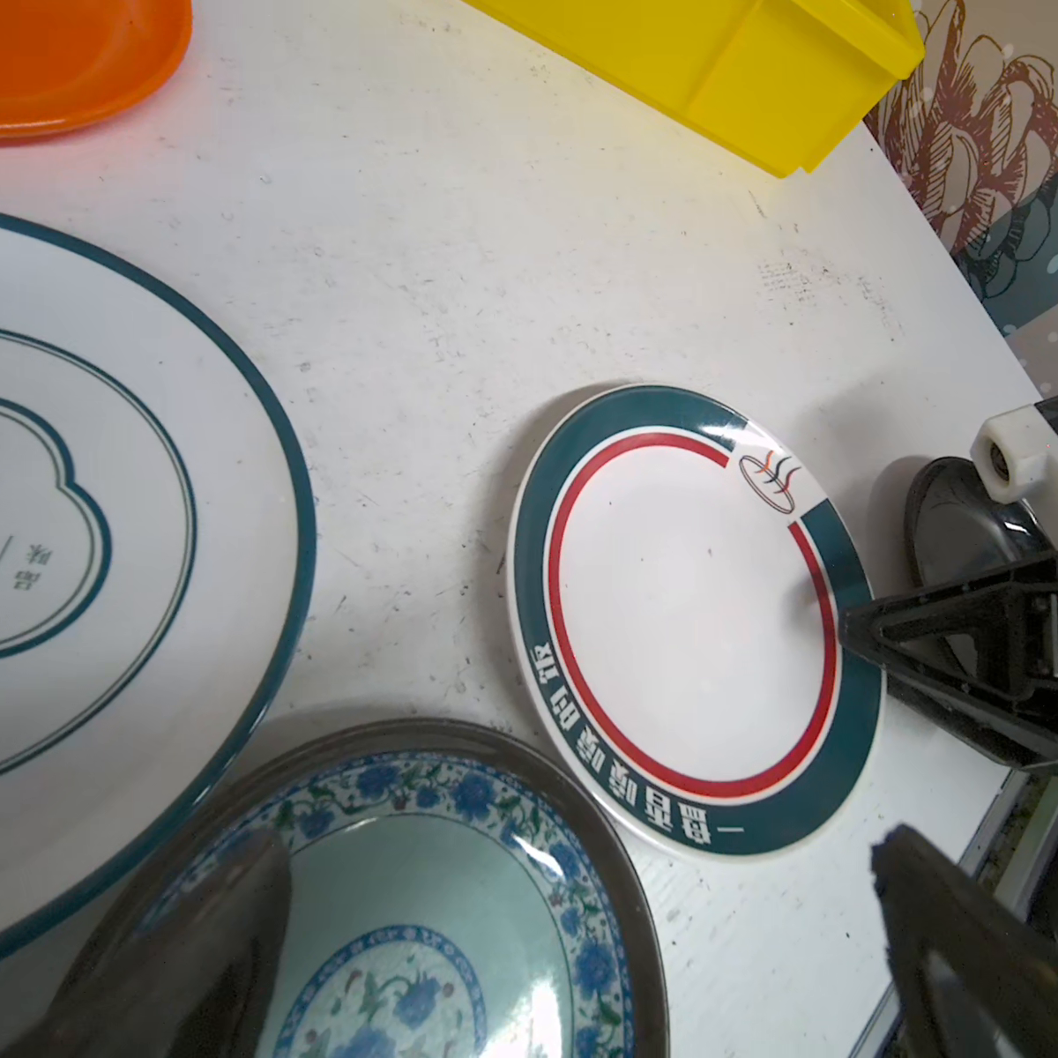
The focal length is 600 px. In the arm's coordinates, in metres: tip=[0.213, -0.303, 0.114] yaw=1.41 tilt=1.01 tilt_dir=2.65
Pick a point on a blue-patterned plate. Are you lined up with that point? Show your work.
Blue-patterned plate: pixel (435, 915)
Spot straight below the gripper: (426, 844)
Offset right in the image ≈ 0.005 m
Offset up in the image ≈ -0.017 m
Image right, in the arm's axes = (cos(yaw), sin(yaw)) = (cos(1.41), sin(1.41)) = (0.160, 0.987)
Image up, in the arm's axes = (-sin(yaw), cos(yaw)) = (-0.987, 0.160)
Move = offset right · image right + offset up · image up = 0.005 · (0.160, 0.987) + (-0.017) · (-0.987, 0.160) = (0.018, 0.002) m
New position = tip + move = (0.213, -0.303) + (0.018, 0.002) = (0.231, -0.301) m
Length of the move = √(0.018² + 0.002²) = 0.018 m
Lined up (within 0.02 m)? 0.018 < 0.02, so yes
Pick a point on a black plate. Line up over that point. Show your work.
Black plate: pixel (966, 540)
Spot straight below the gripper: (426, 844)
Offset right in the image ≈ 0.301 m
Offset up in the image ≈ 0.146 m
Image right, in the arm's axes = (cos(yaw), sin(yaw)) = (cos(1.41), sin(1.41)) = (0.160, 0.987)
Image up, in the arm's axes = (-sin(yaw), cos(yaw)) = (-0.987, 0.160)
Move = offset right · image right + offset up · image up = 0.301 · (0.160, 0.987) + 0.146 · (-0.987, 0.160) = (-0.096, 0.320) m
New position = tip + move = (0.213, -0.303) + (-0.096, 0.320) = (0.117, 0.017) m
Length of the move = √((-0.096)² + 0.320²) = 0.334 m
Lined up before the move (within 0.02 m)? 0.334 ≥ 0.02, so no
